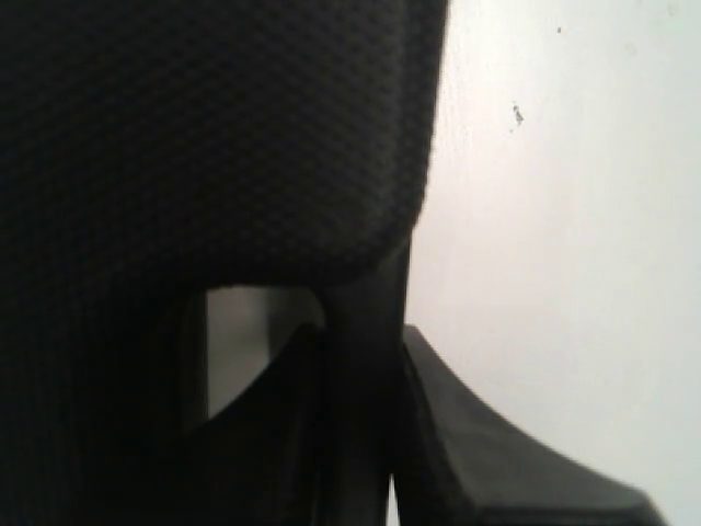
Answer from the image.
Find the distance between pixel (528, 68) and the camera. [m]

0.125 m

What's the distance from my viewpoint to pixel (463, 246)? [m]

0.136 m

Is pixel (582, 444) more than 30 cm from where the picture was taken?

no

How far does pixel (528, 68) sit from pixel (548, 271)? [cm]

5.1 cm

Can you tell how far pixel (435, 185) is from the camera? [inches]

5.1 in

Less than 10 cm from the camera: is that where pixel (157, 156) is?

yes

